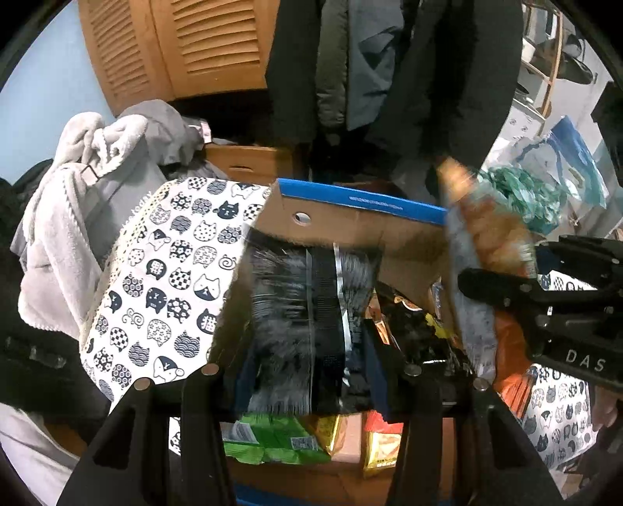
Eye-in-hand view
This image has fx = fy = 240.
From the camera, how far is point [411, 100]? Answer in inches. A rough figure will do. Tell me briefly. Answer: 16 inches, roughly.
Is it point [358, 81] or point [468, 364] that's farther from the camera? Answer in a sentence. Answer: Point [358, 81] is the farther one.
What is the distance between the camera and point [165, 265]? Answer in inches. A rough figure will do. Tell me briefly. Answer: Looks like 13 inches.
